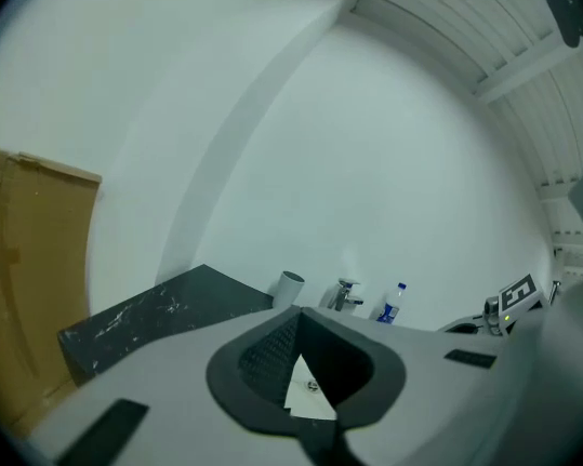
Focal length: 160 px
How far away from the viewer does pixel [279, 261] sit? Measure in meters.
Approx. 0.624 m.
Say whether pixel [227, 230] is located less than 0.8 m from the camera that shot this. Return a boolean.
True
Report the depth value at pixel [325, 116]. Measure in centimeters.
Approx. 59.1 cm.
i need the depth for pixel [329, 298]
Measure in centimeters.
Approx. 63.7 cm.
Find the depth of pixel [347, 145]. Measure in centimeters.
Approx. 60.1 cm.
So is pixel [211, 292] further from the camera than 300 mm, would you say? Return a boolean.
True
